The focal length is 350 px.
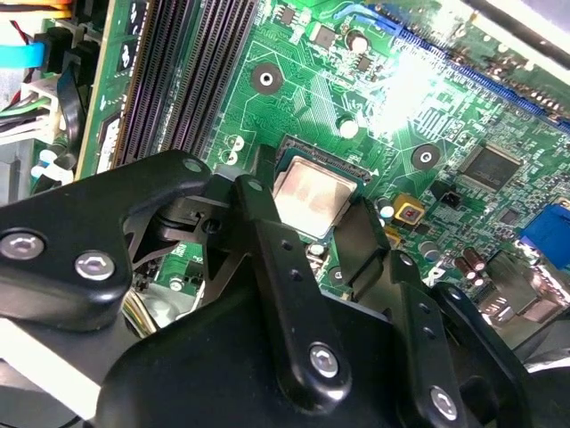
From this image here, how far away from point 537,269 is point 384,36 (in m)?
0.135

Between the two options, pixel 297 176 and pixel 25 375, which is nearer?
pixel 25 375

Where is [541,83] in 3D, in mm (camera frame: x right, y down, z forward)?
(59, -29, 79)

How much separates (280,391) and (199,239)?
58 millimetres

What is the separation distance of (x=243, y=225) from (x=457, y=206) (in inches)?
4.07

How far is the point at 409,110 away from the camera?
14.1 cm

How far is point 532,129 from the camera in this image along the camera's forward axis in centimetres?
14.5

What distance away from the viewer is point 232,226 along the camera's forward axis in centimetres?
10.5

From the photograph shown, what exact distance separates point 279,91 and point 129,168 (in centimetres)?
7.0

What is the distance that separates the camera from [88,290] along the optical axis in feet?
0.194

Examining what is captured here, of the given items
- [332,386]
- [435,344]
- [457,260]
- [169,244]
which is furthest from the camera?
[457,260]

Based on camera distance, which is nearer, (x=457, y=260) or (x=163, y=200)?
(x=163, y=200)

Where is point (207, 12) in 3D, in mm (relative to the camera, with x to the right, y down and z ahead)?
(-26, -68, 119)

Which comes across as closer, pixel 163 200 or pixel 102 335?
pixel 102 335

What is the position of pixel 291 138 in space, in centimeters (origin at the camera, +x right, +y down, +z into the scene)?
(0.3, -3.1, 14.7)

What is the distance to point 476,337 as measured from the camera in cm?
10.2

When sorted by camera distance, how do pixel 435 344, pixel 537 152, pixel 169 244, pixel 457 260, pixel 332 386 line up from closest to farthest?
pixel 332 386 < pixel 435 344 < pixel 169 244 < pixel 537 152 < pixel 457 260

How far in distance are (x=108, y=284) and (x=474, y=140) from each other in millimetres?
147

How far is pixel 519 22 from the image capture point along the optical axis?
0.062m

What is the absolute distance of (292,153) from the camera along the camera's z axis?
5.83 inches

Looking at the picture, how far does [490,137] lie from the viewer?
0.147 meters

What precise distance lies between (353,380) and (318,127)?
0.334ft

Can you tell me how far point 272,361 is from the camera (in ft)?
0.214
